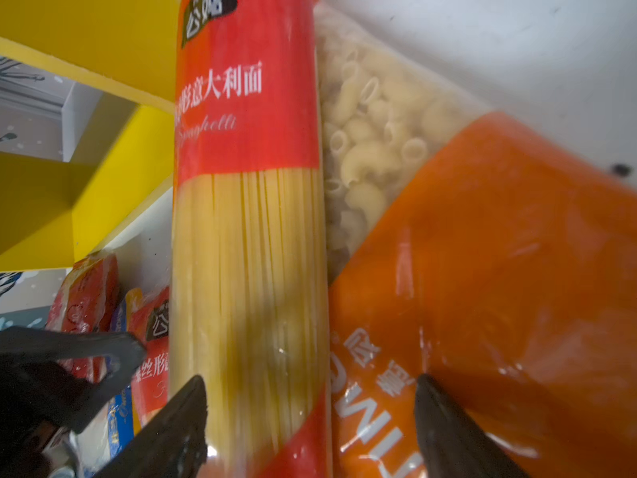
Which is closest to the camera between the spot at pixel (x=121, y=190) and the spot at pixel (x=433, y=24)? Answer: the spot at pixel (x=433, y=24)
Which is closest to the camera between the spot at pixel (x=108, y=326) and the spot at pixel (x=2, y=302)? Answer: the spot at pixel (x=108, y=326)
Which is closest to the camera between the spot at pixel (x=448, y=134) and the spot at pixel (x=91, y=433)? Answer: the spot at pixel (x=448, y=134)
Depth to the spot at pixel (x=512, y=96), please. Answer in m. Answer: 0.108 meters
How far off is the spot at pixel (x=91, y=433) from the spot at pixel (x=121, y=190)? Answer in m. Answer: 0.268 meters
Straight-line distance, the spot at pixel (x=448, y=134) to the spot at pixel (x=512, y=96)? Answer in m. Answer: 0.043 meters
